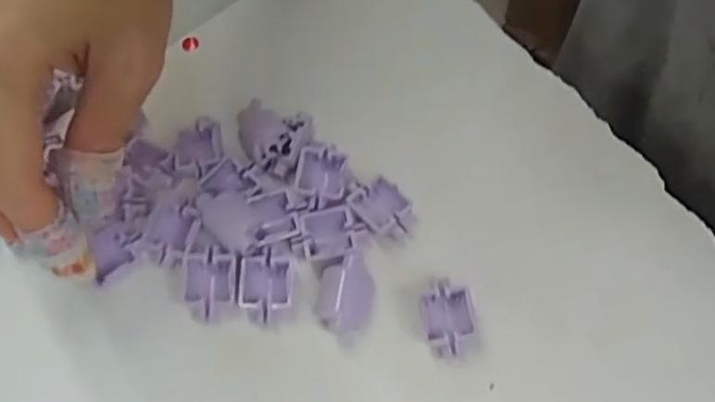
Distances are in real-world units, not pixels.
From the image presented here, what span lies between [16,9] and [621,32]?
21.6 centimetres

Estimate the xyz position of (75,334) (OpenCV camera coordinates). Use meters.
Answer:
(-0.107, 0.051, 0.245)

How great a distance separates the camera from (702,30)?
22.4cm

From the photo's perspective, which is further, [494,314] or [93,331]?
[494,314]

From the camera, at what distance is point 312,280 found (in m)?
0.253

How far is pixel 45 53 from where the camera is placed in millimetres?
175

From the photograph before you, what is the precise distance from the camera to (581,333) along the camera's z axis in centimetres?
26.4

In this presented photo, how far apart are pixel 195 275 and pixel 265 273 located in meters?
0.027

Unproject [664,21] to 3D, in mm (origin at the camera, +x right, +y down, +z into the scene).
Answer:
(114, -67, 240)

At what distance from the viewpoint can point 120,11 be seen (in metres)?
0.189

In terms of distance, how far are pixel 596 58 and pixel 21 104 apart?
223mm

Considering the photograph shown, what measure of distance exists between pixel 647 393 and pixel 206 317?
0.173m

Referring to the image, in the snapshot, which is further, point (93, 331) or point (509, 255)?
point (509, 255)

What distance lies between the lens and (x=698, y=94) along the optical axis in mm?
237

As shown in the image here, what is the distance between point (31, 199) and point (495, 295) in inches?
7.06

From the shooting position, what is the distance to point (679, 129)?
25.5 centimetres

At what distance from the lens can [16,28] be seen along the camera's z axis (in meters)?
0.171

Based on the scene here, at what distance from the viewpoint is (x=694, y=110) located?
0.799 ft

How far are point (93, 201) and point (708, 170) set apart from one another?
0.225 metres

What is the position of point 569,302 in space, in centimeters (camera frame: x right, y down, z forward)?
(8.8, 4.2, 26.7)
